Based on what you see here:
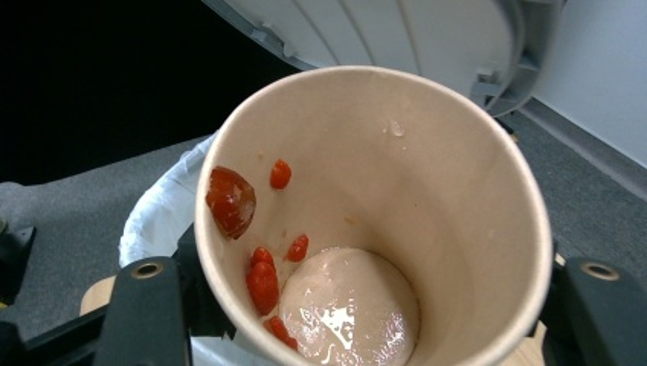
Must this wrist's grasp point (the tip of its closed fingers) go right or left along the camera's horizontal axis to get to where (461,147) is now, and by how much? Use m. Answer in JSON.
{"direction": "right", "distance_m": 0.033}

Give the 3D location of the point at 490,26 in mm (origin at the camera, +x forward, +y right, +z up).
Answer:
(132, 68, 63)

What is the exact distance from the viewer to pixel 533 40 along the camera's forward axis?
126 millimetres

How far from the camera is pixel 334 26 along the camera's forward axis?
0.197 meters

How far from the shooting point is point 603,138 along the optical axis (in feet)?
4.357

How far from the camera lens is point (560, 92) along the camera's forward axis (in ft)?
4.699

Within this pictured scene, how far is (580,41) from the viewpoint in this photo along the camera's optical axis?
1.286 meters

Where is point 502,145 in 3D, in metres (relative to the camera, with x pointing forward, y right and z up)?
(0.086, 0.047, 0.010)

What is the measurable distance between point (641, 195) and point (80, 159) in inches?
81.01

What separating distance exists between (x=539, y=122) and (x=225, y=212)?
1838 millimetres

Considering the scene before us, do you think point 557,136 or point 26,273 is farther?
point 557,136

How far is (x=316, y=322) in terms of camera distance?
0.145 metres

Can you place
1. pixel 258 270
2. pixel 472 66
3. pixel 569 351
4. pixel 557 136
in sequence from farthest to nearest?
pixel 557 136 > pixel 472 66 > pixel 258 270 > pixel 569 351

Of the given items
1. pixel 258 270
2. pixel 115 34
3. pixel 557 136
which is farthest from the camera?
pixel 557 136

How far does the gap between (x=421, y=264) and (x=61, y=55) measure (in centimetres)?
113.3

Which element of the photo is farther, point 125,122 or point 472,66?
point 125,122

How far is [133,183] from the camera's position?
145.2 cm

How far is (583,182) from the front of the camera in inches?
50.56

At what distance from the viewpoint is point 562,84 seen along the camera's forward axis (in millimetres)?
1416

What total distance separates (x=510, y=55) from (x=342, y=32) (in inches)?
3.82

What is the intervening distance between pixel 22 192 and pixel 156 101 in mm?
896

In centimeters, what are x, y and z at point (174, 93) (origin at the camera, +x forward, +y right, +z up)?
(110.6, -49.4, 29.9)

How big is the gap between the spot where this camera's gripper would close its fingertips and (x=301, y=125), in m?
0.031

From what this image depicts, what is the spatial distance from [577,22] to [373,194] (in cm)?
160.2

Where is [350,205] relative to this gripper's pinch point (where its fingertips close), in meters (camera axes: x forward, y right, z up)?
(0.052, 0.005, -0.004)

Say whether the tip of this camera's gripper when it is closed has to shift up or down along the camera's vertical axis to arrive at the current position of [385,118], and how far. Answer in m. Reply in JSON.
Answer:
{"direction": "up", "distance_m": 0.030}
